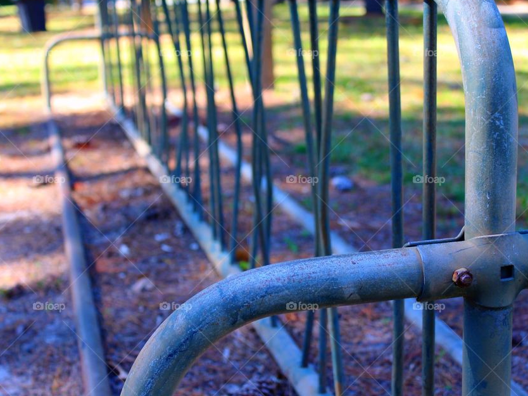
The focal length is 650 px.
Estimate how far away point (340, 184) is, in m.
3.94
